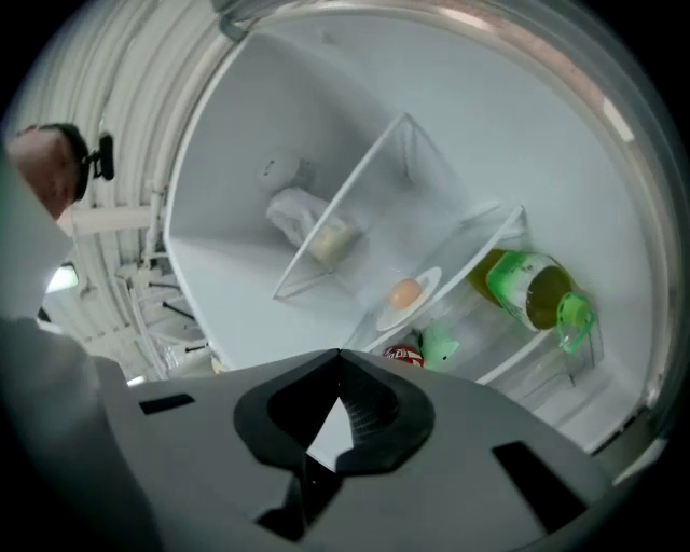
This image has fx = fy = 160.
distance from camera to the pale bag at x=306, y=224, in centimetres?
From the lens, the pale bag at x=306, y=224 is about 38.2 centimetres away.
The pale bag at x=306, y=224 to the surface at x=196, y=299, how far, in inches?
The pale bag at x=306, y=224 and the surface at x=196, y=299 are 11.0 inches apart.
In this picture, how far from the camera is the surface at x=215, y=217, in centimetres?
Seen from the camera, the surface at x=215, y=217 lies at a depth of 29.5 centimetres.
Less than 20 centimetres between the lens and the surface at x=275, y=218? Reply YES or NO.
NO
